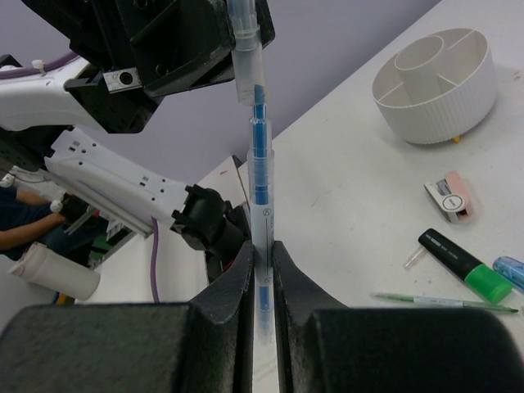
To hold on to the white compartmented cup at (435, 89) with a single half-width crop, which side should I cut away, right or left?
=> left
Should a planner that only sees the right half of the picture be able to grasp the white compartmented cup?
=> yes
